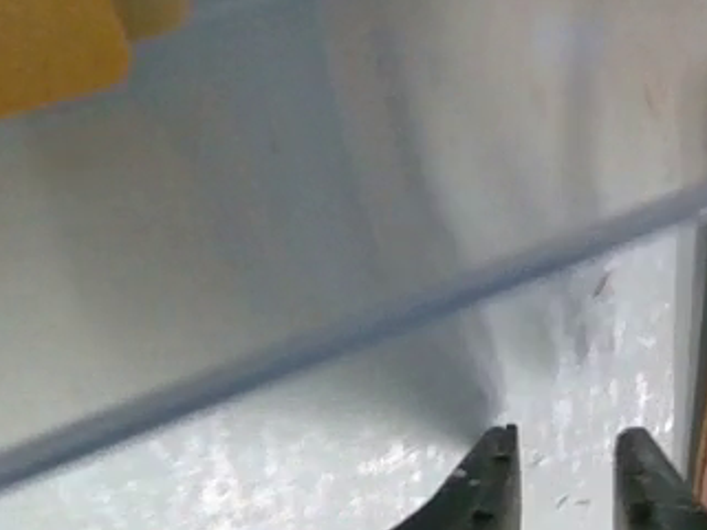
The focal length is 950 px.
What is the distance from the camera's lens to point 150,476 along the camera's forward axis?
0.133 meters

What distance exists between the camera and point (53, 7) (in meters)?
0.082

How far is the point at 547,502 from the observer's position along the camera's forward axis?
160 mm

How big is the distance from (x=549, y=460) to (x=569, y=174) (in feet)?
0.175

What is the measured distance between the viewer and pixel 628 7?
0.382ft

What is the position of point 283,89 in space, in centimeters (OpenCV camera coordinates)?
(-0.7, -1.9, 11.1)

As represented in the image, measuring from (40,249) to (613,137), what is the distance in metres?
0.071

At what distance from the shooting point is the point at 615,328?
0.472ft

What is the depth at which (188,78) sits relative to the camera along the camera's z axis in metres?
0.108

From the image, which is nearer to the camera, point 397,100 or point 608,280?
point 397,100

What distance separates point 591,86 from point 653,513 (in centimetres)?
5.5

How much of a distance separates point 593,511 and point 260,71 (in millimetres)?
101

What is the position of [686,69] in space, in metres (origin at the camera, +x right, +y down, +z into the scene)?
(0.045, -0.027, 0.123)

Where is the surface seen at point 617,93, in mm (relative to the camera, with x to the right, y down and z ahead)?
(35, -23, 122)

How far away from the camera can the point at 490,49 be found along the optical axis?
4.51 inches

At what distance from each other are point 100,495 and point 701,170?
0.094m

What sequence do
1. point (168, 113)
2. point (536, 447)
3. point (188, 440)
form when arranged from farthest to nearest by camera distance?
1. point (536, 447)
2. point (188, 440)
3. point (168, 113)

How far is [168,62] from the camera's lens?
0.351ft

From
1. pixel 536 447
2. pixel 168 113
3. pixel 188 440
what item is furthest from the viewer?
pixel 536 447

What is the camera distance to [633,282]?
0.140 metres

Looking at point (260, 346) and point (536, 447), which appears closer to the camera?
point (260, 346)

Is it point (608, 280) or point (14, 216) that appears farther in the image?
point (608, 280)
